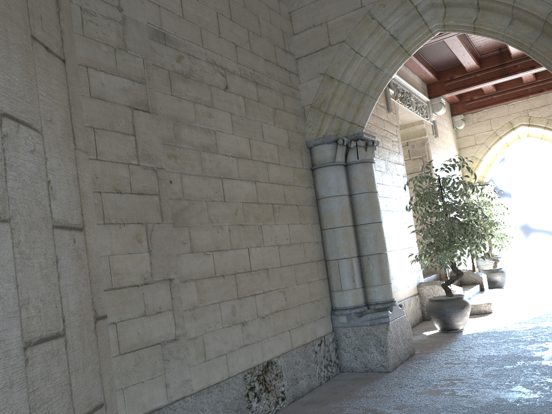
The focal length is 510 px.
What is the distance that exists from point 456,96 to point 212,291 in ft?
23.4

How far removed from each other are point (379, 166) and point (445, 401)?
2.92 metres

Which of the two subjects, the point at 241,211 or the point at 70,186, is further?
the point at 241,211

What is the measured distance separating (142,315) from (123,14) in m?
1.41

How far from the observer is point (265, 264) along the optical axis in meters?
3.10

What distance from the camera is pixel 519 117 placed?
8419mm

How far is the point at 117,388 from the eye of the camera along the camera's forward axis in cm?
202

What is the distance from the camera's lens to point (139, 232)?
228 cm

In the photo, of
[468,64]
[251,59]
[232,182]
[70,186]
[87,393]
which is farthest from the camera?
[468,64]

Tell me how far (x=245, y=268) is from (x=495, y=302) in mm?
3898

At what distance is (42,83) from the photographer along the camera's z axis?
1.81 meters

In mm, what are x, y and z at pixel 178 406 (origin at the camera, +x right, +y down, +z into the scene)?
(-440, 906, 2259)

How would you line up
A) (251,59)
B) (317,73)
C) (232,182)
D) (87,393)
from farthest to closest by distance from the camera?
(317,73), (251,59), (232,182), (87,393)

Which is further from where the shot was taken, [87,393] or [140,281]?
[140,281]

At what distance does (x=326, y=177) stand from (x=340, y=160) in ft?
0.58

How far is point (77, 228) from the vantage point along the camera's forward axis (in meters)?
1.90

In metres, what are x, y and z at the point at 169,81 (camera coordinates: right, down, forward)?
(-0.55, -0.64, 2.64)

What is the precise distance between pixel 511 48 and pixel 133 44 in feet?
18.6

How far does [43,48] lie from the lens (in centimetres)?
187

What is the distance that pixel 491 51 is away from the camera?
23.4 feet

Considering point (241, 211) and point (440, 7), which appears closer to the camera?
point (241, 211)

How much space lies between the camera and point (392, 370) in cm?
349

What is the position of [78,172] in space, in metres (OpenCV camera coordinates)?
(-0.77, -0.14, 1.99)
